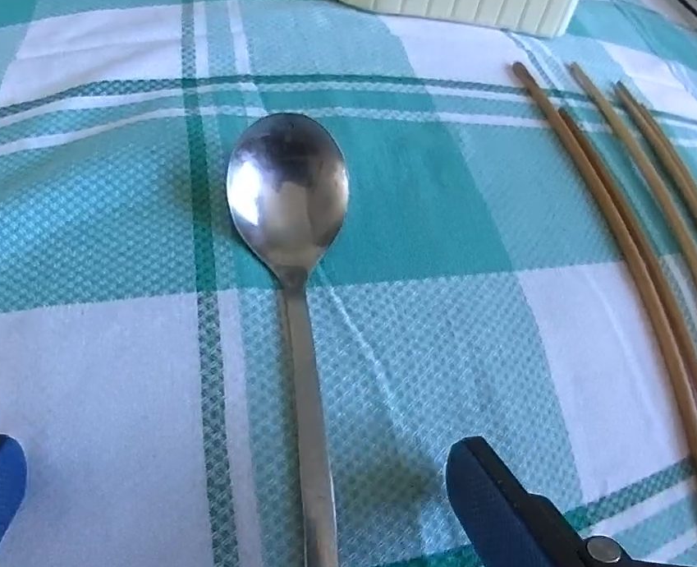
What's the distance from my viewpoint to pixel (302, 59) (cm)?

Roughly 19.8 cm.

How far off is pixel (207, 248) from whoever took this picture (cm)?

It's 13.9 cm away.

Is distance camera to pixel (258, 61) smaller than 8 cm?

nope

How much is the distance from pixel (207, 248) to pixel (302, 59) (cm)?

I get 10.5 cm.

Who is nearer to the camera, pixel (116, 513) or pixel (57, 101)?

Pixel (116, 513), I think.

how far away is pixel (245, 220) from the camera in this shot
Answer in cm.

About 13.7 cm from the camera.

I need to know if pixel (110, 154) is closer than 19 cm to the camera.

yep

what's the real distance pixel (258, 61) to pixel (245, 220)
Answer in cm.

roughly 9.2 cm

